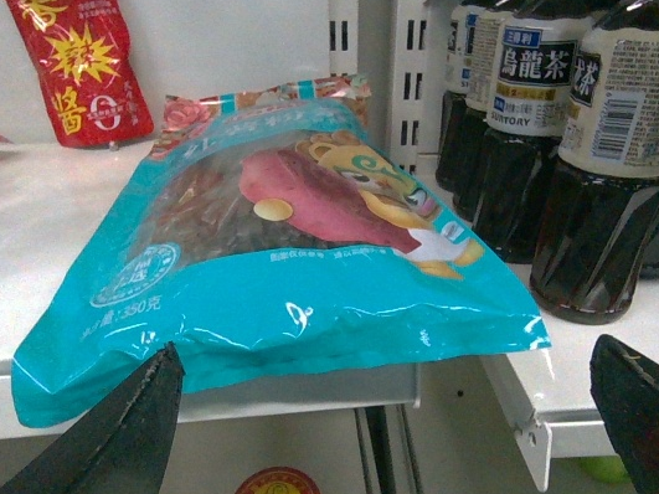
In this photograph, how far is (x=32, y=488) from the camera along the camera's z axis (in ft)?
0.214

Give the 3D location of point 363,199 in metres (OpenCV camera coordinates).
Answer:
(0.018, -0.025, 0.266)

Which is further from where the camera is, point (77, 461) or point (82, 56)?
point (82, 56)

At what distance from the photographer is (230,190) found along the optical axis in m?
0.276

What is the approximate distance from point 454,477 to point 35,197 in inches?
17.94

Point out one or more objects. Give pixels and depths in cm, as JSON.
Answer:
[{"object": "red sauce pouch", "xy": [77, 51], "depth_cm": 45.9}, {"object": "big teal snack bag", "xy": [292, 283], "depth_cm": 20.3}]

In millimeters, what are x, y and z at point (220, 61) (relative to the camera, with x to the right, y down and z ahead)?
(-106, -181, 493)

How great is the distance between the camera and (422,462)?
1.680ft

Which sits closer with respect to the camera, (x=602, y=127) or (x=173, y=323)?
(x=173, y=323)

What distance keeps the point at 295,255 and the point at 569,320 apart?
19.5 centimetres

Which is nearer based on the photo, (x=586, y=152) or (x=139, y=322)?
(x=139, y=322)

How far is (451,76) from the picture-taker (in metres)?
0.475

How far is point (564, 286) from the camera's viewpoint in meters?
0.307

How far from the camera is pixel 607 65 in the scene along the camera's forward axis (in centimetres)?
25.1

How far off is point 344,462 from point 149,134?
38.8 centimetres

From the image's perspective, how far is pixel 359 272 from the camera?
0.688 feet

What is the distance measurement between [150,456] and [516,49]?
12.72 inches

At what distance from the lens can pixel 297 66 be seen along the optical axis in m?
0.503
